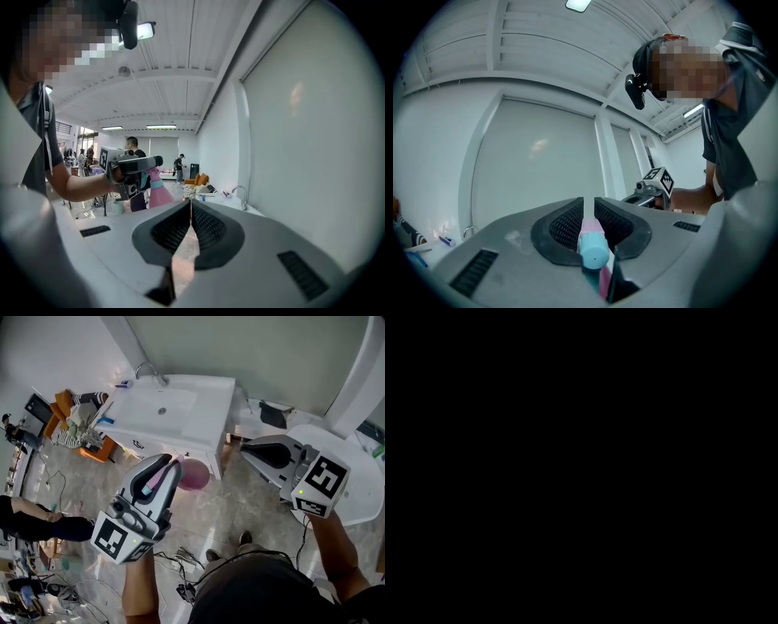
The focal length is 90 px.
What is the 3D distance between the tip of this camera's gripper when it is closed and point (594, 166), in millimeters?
1141

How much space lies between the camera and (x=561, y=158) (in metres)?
1.049

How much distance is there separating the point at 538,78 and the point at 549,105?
423 millimetres

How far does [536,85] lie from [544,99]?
0.239 m

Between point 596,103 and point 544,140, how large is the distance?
3.878 ft

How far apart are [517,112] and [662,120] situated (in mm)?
3360

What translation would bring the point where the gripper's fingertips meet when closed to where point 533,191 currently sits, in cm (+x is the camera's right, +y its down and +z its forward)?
(-52.4, 30.6, 66.3)

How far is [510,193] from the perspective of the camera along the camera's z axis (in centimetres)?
65.7

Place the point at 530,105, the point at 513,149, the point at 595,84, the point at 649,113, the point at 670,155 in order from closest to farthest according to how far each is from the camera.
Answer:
the point at 513,149
the point at 530,105
the point at 595,84
the point at 649,113
the point at 670,155

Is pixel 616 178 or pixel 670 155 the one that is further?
pixel 670 155

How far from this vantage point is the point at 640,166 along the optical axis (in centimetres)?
179.4

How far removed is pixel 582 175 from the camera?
1.095 m

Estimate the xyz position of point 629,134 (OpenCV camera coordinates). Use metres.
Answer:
(1.072, -0.497, 2.145)

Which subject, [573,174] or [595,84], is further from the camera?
[595,84]

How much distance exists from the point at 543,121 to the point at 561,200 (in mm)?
996

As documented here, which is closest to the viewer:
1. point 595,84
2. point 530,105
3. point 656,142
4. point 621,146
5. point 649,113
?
point 530,105

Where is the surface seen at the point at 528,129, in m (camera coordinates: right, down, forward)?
(-0.704, -0.297, 0.974)

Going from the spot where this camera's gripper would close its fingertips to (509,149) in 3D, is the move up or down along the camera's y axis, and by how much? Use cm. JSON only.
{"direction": "up", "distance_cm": 10.2}

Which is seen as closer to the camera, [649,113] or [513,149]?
[513,149]

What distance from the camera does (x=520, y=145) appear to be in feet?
2.836

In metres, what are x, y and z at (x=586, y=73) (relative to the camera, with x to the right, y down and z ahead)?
(-0.004, -1.273, 1.145)

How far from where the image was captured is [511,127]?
0.872 m

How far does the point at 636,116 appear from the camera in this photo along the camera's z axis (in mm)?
1964

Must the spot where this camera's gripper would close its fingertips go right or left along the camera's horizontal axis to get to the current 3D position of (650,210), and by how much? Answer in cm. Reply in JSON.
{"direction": "right", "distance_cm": 4.8}

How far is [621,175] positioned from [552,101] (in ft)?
5.021

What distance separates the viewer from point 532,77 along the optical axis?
2.943 feet

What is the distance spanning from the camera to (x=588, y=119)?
1570 mm
